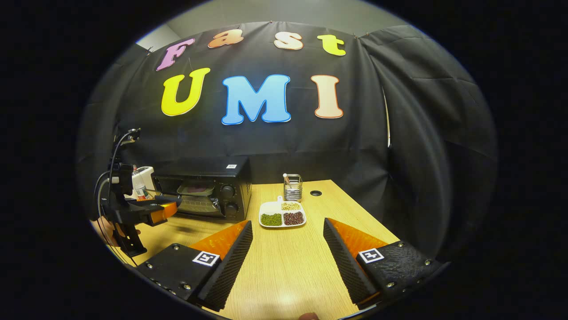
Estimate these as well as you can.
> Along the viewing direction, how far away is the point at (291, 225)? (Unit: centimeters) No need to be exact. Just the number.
39
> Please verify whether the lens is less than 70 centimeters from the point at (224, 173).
yes
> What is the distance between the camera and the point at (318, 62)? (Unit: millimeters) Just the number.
569
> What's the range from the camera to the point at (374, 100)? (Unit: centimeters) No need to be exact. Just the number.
62
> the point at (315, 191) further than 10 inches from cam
yes
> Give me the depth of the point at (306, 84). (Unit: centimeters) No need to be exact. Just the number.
59
